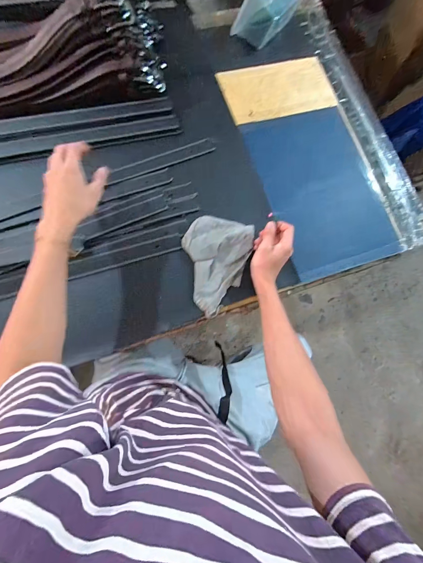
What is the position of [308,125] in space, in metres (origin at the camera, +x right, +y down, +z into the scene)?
(0.242, -0.389, 0.641)

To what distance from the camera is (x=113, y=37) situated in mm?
507

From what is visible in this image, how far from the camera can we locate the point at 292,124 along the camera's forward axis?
644 millimetres

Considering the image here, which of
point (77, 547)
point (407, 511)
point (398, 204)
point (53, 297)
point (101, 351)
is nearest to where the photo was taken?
point (77, 547)

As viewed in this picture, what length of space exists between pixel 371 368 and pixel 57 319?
1.544m

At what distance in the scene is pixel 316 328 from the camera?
4.384 ft

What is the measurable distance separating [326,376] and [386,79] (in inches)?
65.36

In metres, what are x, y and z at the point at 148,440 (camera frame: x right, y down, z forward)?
(-0.062, 0.157, 0.253)

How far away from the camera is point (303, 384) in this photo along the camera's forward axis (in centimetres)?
36.1

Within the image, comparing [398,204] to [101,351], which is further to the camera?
[398,204]

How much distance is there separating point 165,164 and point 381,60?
1701mm

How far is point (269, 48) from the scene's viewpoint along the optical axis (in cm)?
68.7

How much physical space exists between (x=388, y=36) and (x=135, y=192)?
176.3 cm

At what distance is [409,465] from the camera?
1.263 metres

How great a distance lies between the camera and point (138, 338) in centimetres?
50.6

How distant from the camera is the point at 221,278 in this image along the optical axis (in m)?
0.526

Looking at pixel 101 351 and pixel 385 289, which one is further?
pixel 385 289

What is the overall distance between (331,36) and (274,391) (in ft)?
3.072

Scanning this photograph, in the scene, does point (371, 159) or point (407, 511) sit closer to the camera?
point (371, 159)

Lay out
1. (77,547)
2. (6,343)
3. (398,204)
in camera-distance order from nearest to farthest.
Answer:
(77,547) < (6,343) < (398,204)

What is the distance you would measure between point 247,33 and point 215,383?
2.880 feet

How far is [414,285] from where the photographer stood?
1483mm

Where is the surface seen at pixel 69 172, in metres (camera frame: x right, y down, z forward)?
(-0.217, -0.167, 0.394)
